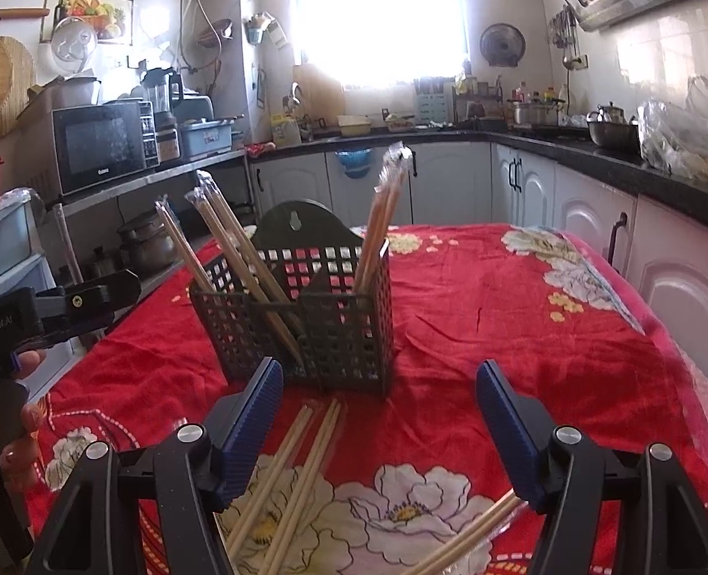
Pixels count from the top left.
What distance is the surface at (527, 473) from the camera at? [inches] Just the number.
2.6
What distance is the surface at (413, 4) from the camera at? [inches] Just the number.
66.3
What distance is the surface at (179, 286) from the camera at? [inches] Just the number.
22.7
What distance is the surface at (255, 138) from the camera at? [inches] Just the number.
77.2
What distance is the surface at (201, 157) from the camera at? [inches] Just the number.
55.8
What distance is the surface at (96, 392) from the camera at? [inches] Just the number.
12.8
